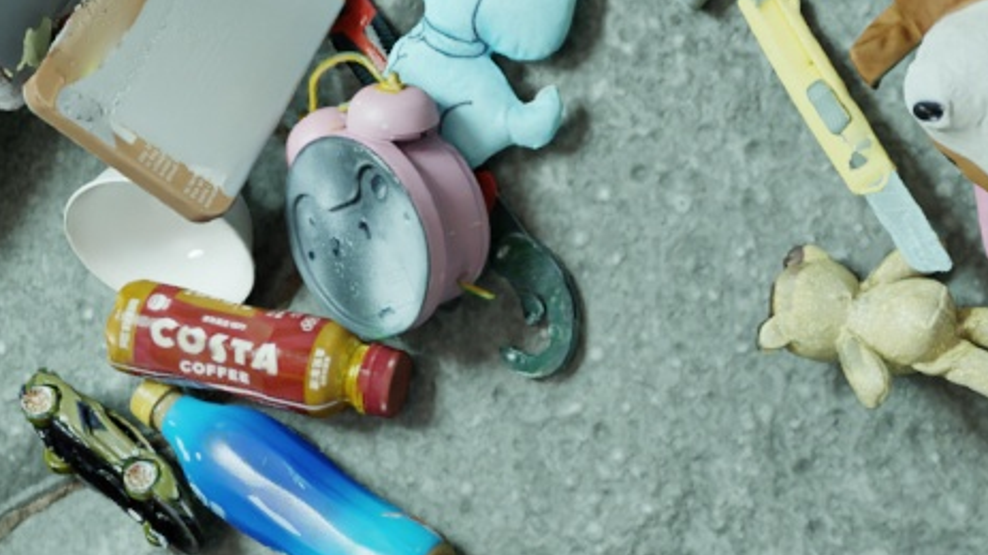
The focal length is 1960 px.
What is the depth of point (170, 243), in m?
1.131
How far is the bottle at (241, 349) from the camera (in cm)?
112.8
